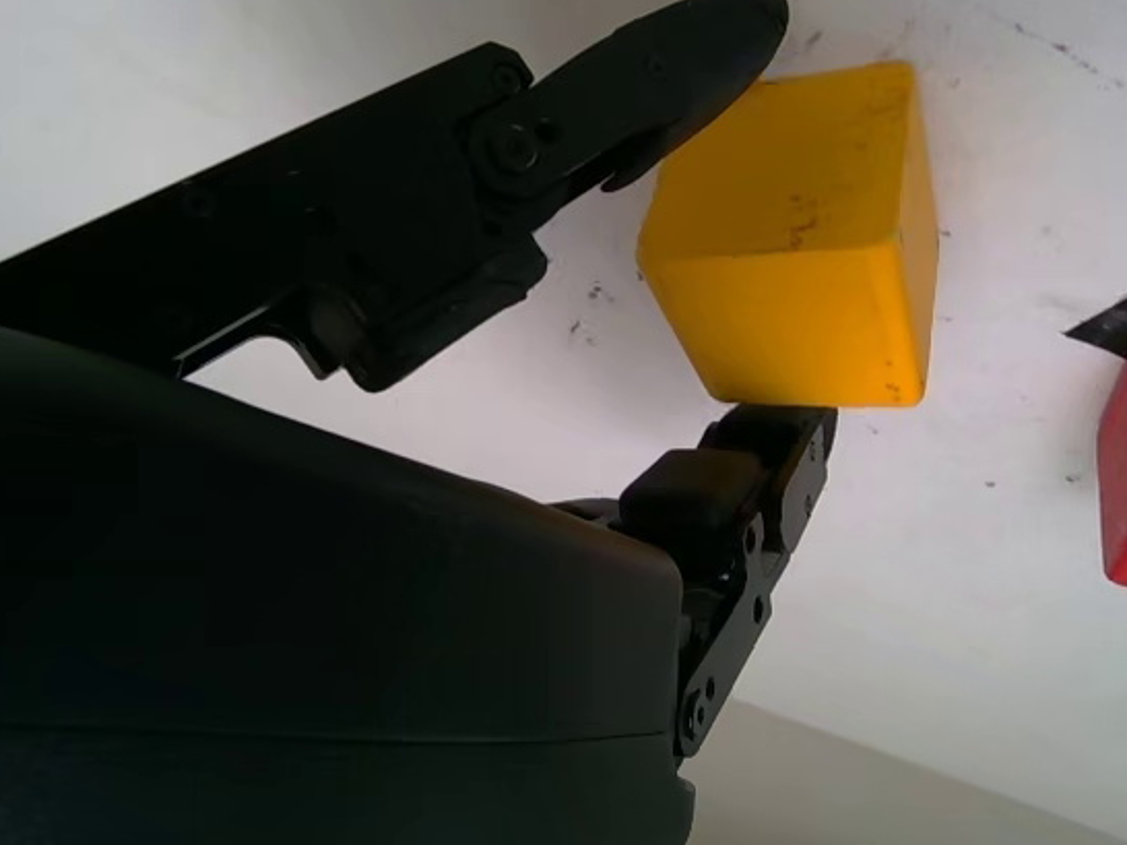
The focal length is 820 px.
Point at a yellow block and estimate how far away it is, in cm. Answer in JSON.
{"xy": [799, 236], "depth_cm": 13.4}
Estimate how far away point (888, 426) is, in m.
0.260
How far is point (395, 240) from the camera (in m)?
0.084
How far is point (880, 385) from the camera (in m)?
0.157
